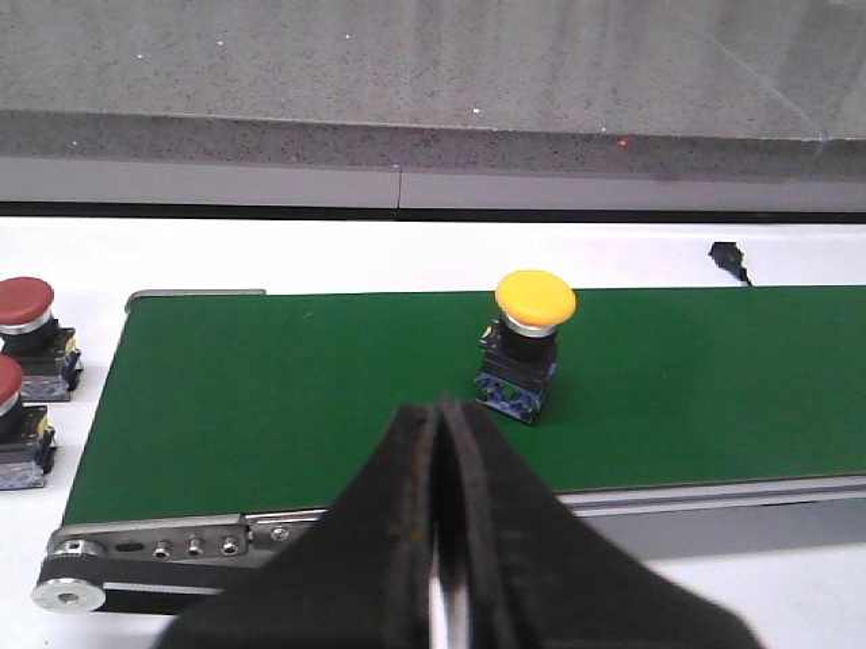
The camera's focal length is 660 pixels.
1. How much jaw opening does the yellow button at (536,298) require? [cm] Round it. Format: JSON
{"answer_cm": 4}
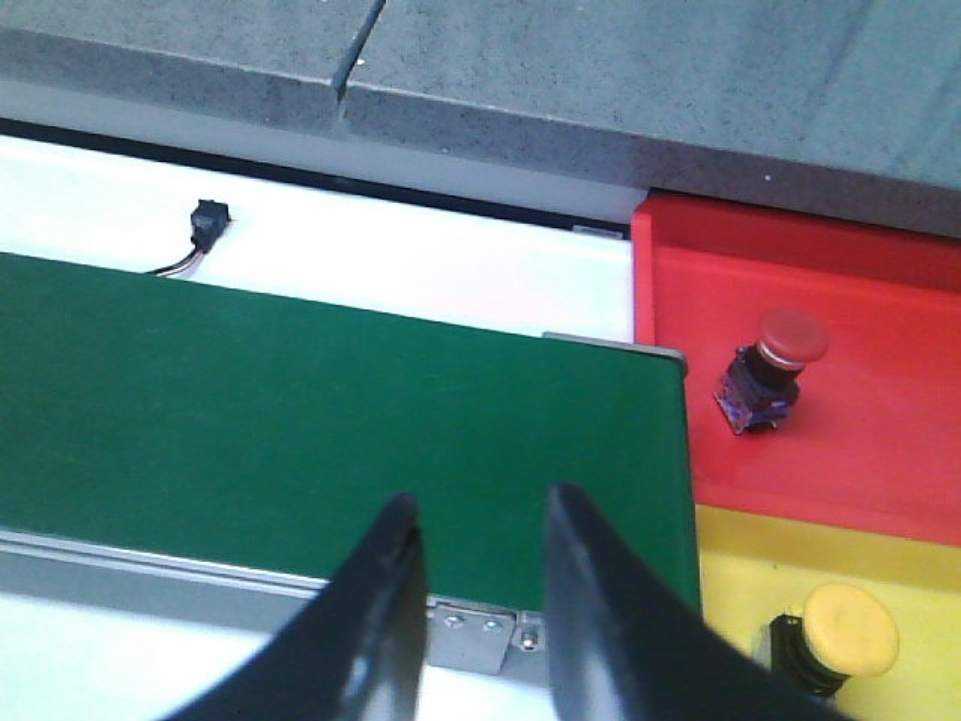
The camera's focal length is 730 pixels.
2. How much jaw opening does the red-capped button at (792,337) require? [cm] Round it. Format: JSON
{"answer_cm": 4}
